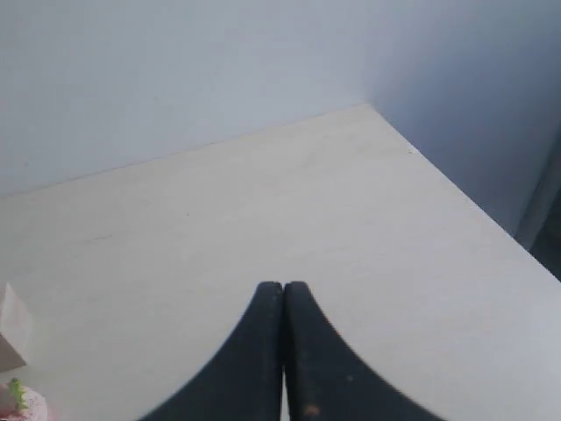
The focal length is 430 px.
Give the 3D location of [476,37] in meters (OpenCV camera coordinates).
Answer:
(0.328, -0.258, 0.726)

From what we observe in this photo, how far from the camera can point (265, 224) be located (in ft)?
1.81

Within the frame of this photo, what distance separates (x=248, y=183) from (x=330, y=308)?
0.23 meters

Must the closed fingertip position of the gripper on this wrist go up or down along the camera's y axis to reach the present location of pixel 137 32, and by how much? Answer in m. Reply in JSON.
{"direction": "up", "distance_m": 0.234}

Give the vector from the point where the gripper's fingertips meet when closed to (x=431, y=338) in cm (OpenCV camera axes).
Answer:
(14.6, 10.7, 30.2)

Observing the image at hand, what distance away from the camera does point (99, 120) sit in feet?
1.98

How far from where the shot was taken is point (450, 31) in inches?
27.57

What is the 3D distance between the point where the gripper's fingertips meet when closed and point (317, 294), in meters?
0.36

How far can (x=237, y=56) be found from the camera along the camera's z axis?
0.61 metres

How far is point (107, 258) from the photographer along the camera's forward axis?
52.8 cm

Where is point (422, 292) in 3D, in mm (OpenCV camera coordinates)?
(151, 106, 461)

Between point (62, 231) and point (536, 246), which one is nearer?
point (62, 231)

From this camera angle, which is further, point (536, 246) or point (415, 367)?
point (536, 246)

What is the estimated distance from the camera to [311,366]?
0.08 meters

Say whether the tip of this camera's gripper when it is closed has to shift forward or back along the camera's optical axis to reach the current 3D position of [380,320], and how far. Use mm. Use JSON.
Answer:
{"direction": "forward", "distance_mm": 320}

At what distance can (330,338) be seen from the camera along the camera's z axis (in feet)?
0.28

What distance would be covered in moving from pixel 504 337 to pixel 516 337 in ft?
0.04

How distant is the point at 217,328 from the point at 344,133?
37.3 centimetres

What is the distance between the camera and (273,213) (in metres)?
0.56

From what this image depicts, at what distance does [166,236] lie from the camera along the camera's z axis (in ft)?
1.80

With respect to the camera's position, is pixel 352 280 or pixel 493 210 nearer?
pixel 352 280

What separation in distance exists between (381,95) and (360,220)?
11.40 inches

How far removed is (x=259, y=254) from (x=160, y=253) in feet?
0.40

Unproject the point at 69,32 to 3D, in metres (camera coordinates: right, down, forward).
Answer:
(-0.250, -0.190, 0.521)

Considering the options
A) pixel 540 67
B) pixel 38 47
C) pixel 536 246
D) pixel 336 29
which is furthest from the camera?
pixel 536 246

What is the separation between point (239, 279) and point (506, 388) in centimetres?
27.7

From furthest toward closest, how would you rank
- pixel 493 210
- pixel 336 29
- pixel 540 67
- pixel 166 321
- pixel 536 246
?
pixel 536 246, pixel 493 210, pixel 540 67, pixel 336 29, pixel 166 321
